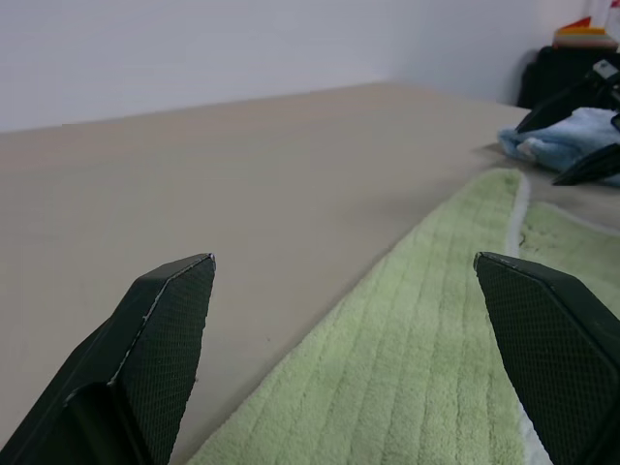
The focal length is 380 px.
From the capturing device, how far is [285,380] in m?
0.17

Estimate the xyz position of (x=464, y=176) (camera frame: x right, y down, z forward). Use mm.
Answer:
(158, -61, 390)

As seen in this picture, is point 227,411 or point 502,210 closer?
point 227,411

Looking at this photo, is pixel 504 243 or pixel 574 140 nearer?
pixel 504 243

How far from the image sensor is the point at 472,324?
195 millimetres

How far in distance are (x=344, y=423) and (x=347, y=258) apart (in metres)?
0.12

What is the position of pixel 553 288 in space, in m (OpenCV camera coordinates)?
(0.046, 0.010, 0.072)

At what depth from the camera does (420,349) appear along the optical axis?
18.2 cm

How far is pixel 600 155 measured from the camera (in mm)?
325

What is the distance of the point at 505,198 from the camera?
1.086ft

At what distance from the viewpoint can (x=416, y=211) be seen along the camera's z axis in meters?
0.32

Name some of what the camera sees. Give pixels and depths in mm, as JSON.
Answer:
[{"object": "blue towel", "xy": [562, 136], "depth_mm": 397}]

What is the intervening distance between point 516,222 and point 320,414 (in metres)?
0.23

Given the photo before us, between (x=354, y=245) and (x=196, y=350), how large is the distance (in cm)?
19.3

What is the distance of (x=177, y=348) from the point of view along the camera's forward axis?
0.08 metres

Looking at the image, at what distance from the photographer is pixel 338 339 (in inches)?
7.47

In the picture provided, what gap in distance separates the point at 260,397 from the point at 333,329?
0.170 ft

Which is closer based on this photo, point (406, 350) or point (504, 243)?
point (406, 350)
